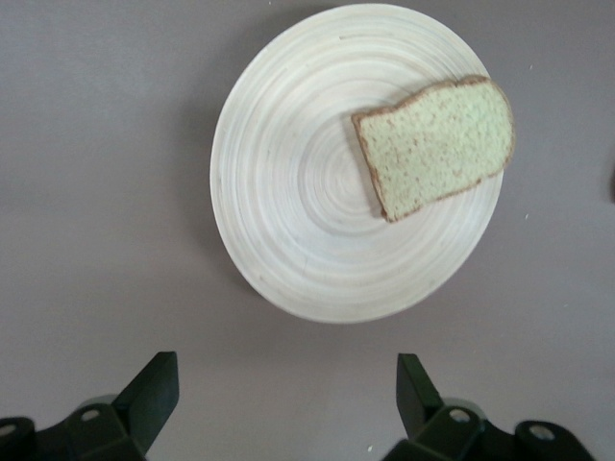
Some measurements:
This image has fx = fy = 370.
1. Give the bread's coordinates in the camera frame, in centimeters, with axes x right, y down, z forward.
[11.8, -8.7, 36.6]
